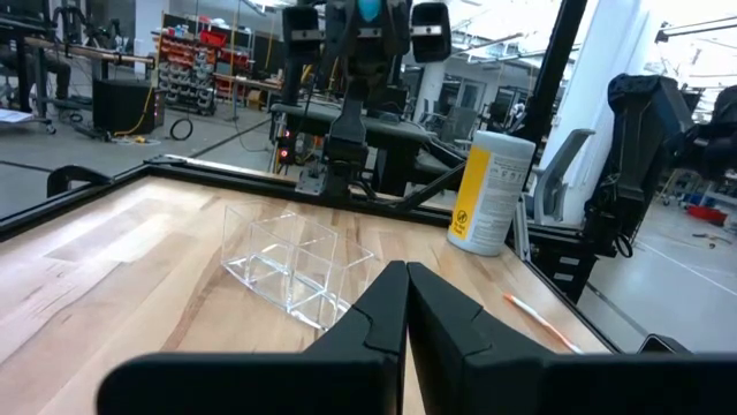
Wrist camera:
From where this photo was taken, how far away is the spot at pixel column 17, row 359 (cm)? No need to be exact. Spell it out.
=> twenty-four centimetres
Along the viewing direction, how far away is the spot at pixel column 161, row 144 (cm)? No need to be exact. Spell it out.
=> two hundred eighty-eight centimetres
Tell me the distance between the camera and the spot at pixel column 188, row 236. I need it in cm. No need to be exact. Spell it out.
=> forty centimetres
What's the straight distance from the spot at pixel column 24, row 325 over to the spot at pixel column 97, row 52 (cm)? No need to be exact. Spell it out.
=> four hundred centimetres
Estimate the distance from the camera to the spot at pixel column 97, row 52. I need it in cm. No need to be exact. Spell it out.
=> three hundred twenty-six centimetres
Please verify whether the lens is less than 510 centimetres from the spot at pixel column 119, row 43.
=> yes
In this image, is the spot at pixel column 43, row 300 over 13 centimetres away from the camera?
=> yes
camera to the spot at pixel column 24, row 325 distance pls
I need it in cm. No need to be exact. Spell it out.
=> twenty-six centimetres
